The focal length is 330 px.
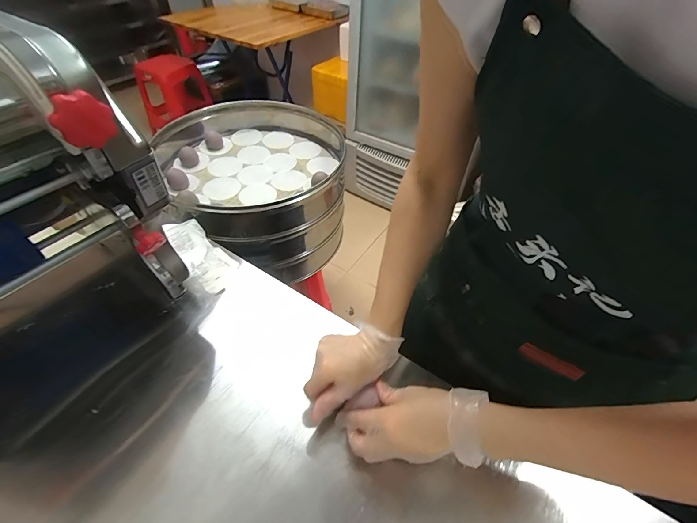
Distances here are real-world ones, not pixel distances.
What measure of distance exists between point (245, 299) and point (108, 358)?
328mm

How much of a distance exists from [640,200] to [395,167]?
172.9 cm

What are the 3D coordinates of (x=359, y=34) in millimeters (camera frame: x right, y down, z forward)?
(48, -966, 1393)

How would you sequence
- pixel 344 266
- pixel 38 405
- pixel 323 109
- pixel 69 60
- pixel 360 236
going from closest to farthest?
pixel 69 60 → pixel 38 405 → pixel 344 266 → pixel 360 236 → pixel 323 109

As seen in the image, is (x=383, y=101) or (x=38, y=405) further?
(x=383, y=101)

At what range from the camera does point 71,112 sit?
272mm

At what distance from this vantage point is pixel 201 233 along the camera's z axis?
0.59 m

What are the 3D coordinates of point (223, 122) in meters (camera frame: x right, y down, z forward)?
(-0.387, -0.433, 1.018)

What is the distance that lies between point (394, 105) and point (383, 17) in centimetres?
38.2

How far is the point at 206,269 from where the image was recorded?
55.9cm

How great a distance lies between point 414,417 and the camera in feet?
1.10

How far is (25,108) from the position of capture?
297mm

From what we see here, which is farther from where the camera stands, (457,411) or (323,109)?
(323,109)

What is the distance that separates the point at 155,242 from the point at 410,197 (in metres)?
0.32

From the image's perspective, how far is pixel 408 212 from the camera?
409 mm

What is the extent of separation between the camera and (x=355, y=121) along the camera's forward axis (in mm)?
1619

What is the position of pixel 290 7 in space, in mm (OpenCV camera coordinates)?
(-337, -1488, 1919)

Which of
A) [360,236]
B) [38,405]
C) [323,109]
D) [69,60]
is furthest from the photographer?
[323,109]

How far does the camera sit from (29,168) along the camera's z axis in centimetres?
32.3

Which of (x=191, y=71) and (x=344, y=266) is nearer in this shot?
(x=344, y=266)

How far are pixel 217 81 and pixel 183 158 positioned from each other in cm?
159.0

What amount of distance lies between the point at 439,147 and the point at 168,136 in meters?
0.87

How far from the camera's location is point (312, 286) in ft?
3.80
